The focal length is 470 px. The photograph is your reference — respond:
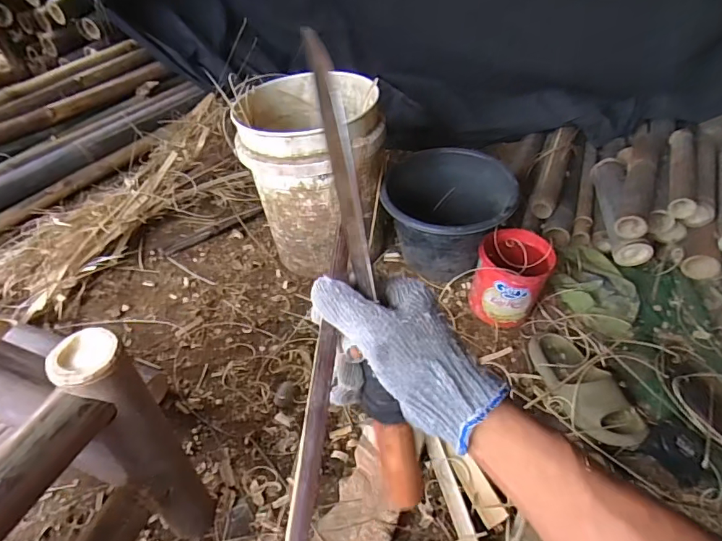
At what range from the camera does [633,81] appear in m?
1.224

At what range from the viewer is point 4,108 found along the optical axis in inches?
54.27

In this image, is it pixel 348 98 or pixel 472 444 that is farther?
pixel 348 98

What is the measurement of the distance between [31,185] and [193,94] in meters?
0.524

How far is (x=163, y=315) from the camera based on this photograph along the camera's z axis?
1.032m

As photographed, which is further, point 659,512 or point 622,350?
point 622,350

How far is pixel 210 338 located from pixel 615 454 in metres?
0.778

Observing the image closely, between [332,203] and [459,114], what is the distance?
72.8cm

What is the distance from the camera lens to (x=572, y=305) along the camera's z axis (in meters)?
0.990

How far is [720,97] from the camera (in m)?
1.209

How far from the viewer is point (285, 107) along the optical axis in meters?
1.063

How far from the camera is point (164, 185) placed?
1216mm

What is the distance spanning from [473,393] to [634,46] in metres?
1.277

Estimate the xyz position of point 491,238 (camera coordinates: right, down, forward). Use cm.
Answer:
(26.5, -6.5, 95.8)

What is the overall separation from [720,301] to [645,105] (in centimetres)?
60.6

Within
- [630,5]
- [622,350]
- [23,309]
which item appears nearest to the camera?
[622,350]

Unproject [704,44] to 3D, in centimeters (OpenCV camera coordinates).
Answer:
(85.5, -56.4, 117.1)

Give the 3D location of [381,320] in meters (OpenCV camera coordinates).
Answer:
(0.013, 0.032, 0.301)

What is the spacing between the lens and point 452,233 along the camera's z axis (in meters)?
0.915

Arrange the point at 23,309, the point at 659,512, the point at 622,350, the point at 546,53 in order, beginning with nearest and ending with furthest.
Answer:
the point at 659,512 → the point at 622,350 → the point at 23,309 → the point at 546,53

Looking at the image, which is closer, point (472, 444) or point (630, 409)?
point (472, 444)

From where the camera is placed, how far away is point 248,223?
49.61 inches

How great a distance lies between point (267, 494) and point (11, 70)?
6.001ft
